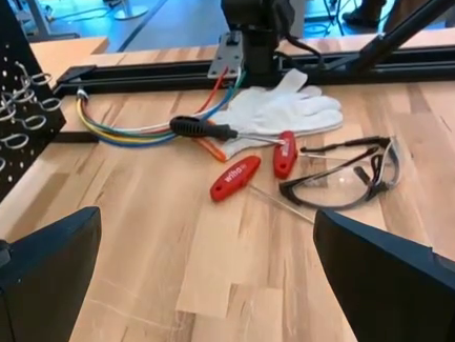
Along the gripper's forward direction, how far do the fingertips have left to the white glove at (x=264, y=112) (mm)? Digits only. 356
how far sideways is the white glove at (x=264, y=112) from the tool tip
I need it in mm. right 104
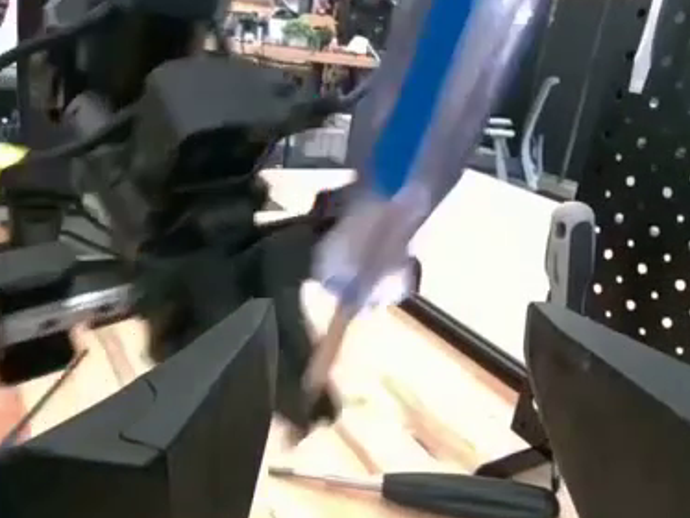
Along the gripper's forward direction, how far do the fingertips have left to the black-handled screwdriver at (x=459, y=494) (mm)? Digits only. 217
how far sideways is the black-handled screwdriver at (x=459, y=494) from the tool tip
I need it in mm. right 62
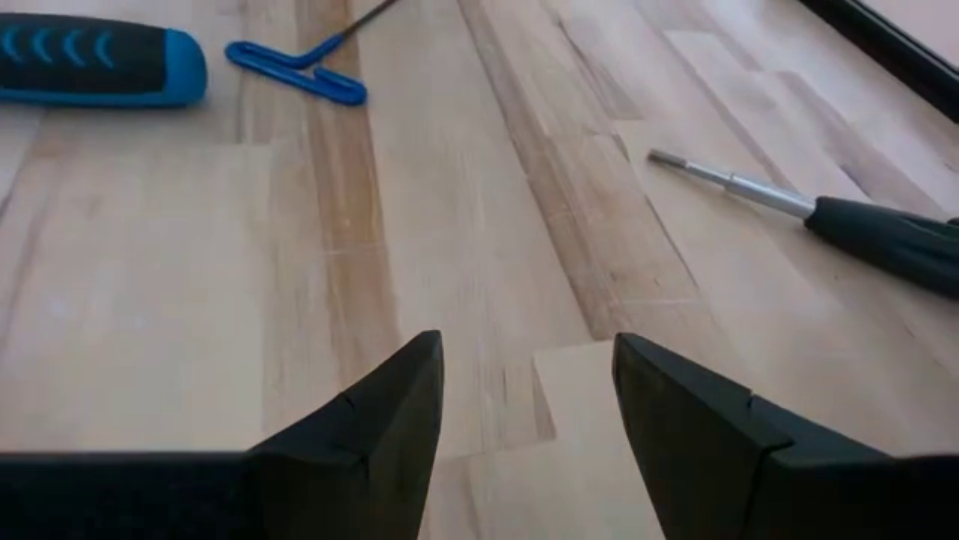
Along the gripper's forward direction, how far do the fingertips have left to the black-handled screwdriver at (x=901, y=240) (mm)? Digits only. 111
how far sideways is the black-handled screwdriver at (x=901, y=240) from the tool tip
I need it in mm. right 175
